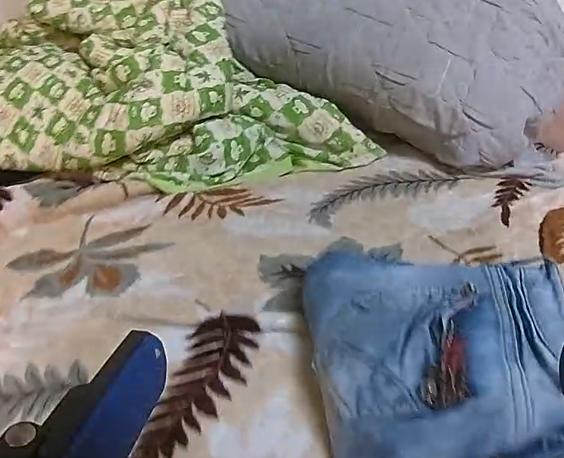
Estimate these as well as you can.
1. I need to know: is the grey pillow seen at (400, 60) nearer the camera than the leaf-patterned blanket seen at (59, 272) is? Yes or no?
no
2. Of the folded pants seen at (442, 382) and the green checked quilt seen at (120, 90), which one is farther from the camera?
the green checked quilt
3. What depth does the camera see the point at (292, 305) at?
That's 42.7 cm.
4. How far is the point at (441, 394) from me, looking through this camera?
Approximately 26.7 cm.
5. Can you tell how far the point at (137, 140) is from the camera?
Depth: 56.4 cm.
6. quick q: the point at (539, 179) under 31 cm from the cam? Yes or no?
no
